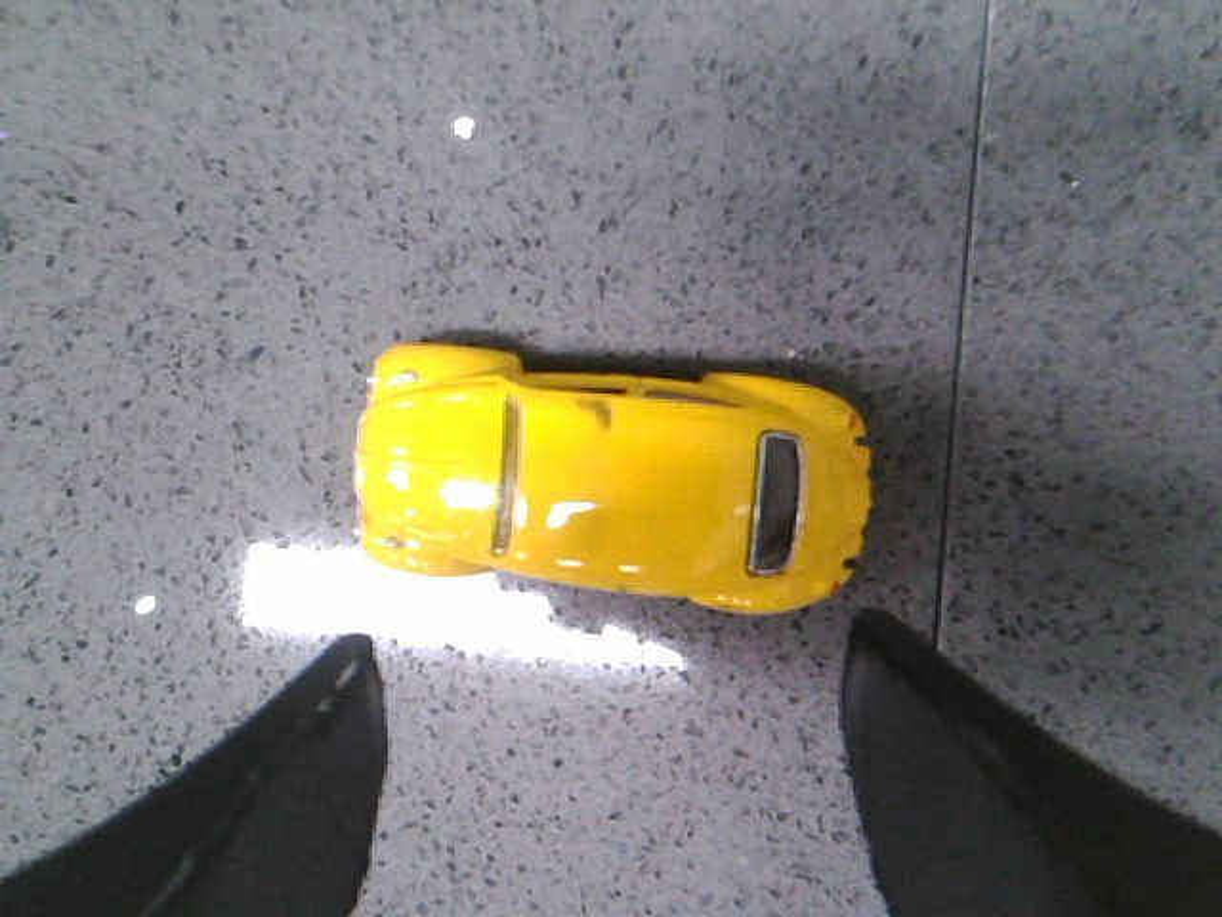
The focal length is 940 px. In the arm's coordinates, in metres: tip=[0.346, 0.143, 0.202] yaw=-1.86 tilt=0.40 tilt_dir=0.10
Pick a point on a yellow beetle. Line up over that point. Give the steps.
Yellow beetle: pixel (715, 491)
Spot straight below the gripper: (676, 610)
Offset right in the picture ≈ 0.008 m
Offset up in the picture ≈ 0.022 m
Picture right, in the arm's axes = (cos(yaw), sin(yaw)) = (cos(-1.86), sin(-1.86)) = (-0.285, -0.958)
Picture up, in the arm's axes = (-sin(yaw), cos(yaw)) = (0.958, -0.285)
Move = offset right × picture right + offset up × picture up = 0.008 × (-0.285, -0.958) + 0.022 × (0.958, -0.285) = (0.019, -0.014) m
Goal = tip + move = (0.346, 0.143) + (0.019, -0.014) = (0.365, 0.129) m
Distance to move = √(0.019² + (-0.014)²) = 0.024 m
Already lined up (within 0.02 m)? 0.024 ≥ 0.02, so no
